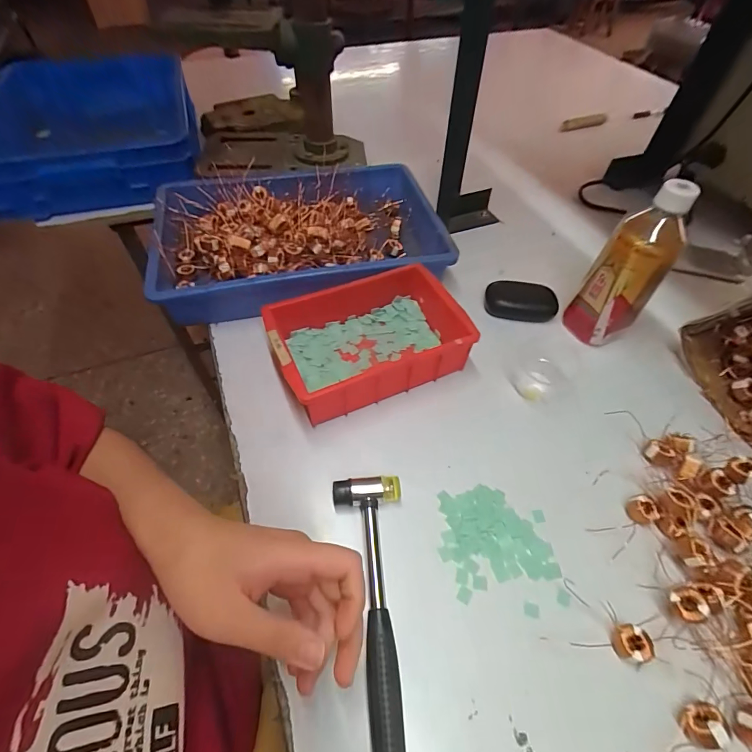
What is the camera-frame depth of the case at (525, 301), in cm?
51.2
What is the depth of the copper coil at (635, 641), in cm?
29.5
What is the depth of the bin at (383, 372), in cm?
43.7
